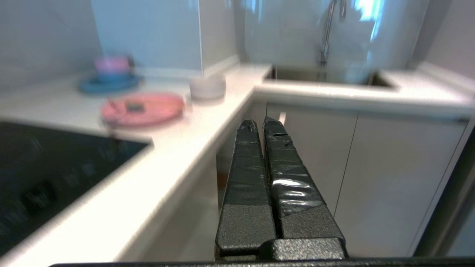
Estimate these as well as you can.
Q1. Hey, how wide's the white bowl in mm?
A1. 63 millimeters.

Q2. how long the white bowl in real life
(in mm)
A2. 105 millimeters.

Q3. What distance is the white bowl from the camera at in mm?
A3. 692 millimeters.

